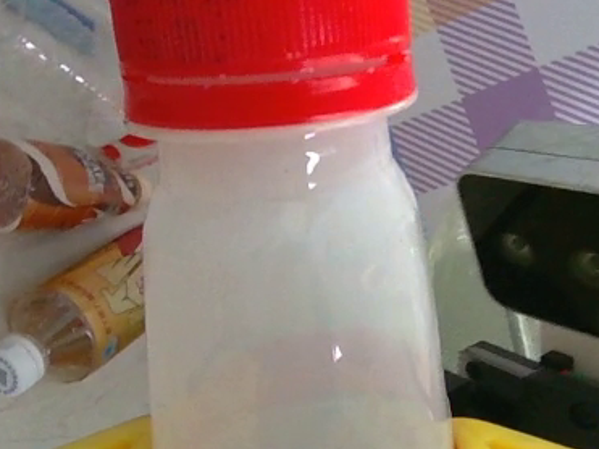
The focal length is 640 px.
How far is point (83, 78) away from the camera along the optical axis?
46.2 centimetres

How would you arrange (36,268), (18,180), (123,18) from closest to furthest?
(123,18), (18,180), (36,268)

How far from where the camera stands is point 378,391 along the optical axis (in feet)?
0.200

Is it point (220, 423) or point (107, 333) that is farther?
point (107, 333)

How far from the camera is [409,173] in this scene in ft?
2.446

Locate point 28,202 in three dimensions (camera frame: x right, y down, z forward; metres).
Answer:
(-0.159, -0.013, 0.371)

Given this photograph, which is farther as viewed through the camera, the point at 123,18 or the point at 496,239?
the point at 496,239

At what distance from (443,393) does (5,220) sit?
352 mm

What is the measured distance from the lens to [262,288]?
56mm

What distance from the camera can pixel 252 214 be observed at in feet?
0.185

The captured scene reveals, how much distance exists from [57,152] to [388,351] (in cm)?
37.7

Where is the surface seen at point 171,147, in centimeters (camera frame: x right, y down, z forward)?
(-1.2, -0.7, 5.9)

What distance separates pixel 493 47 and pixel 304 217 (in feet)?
2.327

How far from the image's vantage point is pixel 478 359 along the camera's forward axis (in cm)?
17.0

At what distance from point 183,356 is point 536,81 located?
2.301 ft

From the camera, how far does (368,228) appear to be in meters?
0.060

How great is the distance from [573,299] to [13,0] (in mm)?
458

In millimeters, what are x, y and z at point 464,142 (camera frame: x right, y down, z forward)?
(188, -93, 719)

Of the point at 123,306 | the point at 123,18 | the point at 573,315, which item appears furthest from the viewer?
the point at 123,306

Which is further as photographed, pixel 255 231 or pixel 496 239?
pixel 496 239

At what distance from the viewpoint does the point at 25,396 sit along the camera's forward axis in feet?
1.295

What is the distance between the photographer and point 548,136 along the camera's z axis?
0.135m
